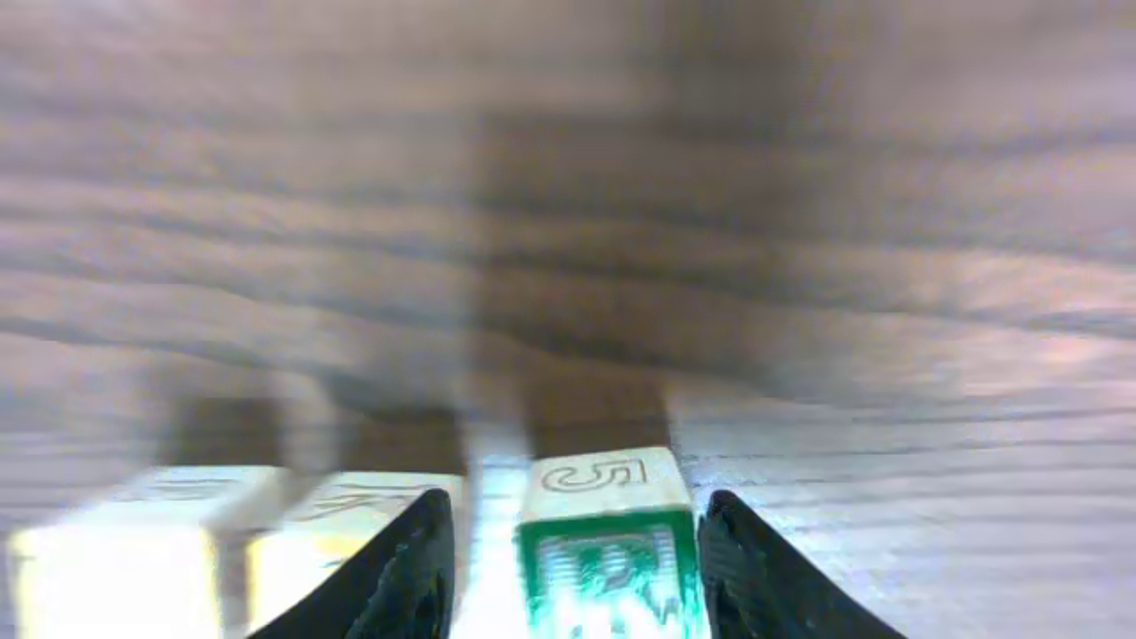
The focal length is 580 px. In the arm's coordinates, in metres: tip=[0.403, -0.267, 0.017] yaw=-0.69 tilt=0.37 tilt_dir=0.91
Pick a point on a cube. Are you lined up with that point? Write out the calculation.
Cube: at (606, 531)
Where the gripper would land: (566, 524)
Error right in the image ≈ 0.005 m
Error up in the image ≈ 0.003 m
Image right, in the arm's axes = (cos(yaw), sin(yaw)) = (cos(-0.69), sin(-0.69)) = (0.771, -0.637)
Image up, in the arm's axes = (-sin(yaw), cos(yaw)) = (0.637, 0.771)
Move = error right × image right + error up × image up = 0.005 × (0.771, -0.637) + 0.003 × (0.637, 0.771) = (0.006, -0.001) m
Goal = tip + move = (0.403, -0.267) + (0.006, -0.001) = (0.409, -0.268) m
Length of the move = √(0.006² + (-0.001)²) = 0.006 m
Lined up (within 0.02 m)? 0.006 < 0.02, so yes
